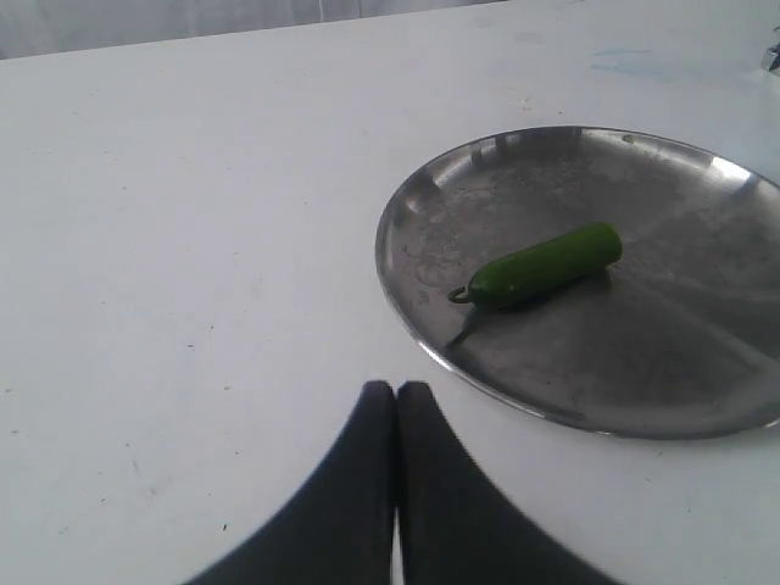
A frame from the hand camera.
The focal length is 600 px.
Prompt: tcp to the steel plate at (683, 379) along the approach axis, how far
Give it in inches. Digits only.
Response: 5.5

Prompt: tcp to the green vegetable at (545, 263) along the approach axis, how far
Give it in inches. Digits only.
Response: 7.4

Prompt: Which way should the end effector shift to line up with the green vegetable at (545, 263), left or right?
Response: right

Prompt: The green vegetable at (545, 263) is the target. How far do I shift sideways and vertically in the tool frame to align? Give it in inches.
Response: right by 3.1; down by 1.4

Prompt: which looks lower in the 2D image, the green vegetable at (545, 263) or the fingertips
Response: the fingertips

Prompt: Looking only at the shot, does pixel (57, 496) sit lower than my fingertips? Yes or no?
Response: yes

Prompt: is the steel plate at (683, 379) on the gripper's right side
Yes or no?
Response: yes

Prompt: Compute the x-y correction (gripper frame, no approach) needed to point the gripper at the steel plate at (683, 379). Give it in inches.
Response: right by 5.2; down by 2.9

